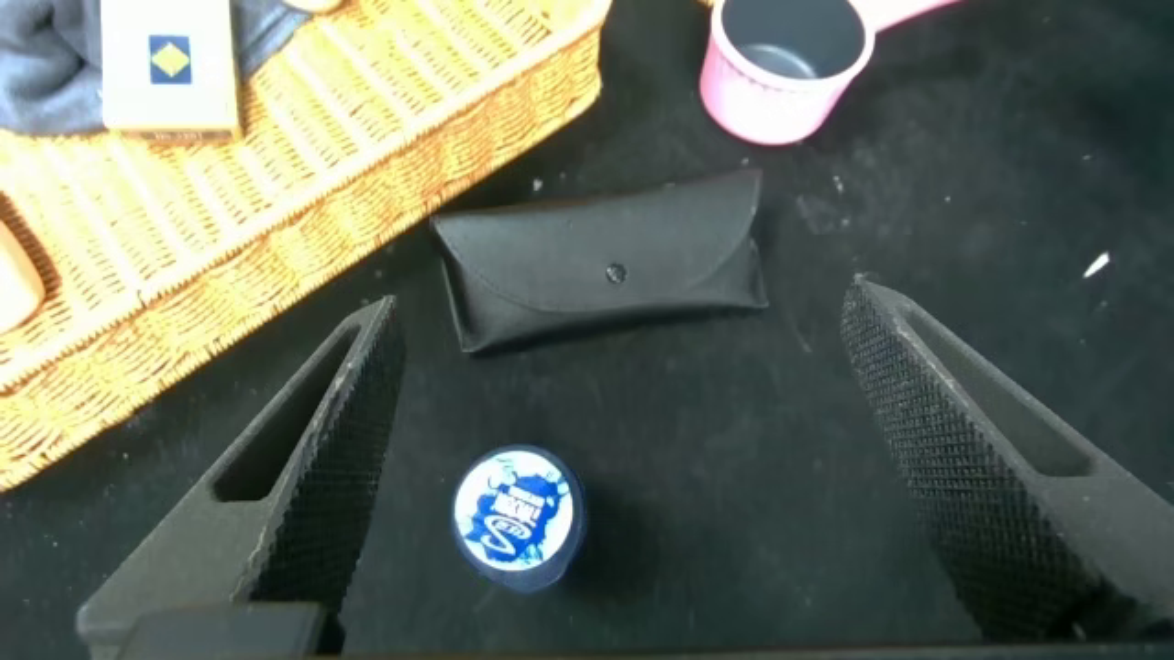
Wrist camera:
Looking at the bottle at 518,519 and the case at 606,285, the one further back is the case.
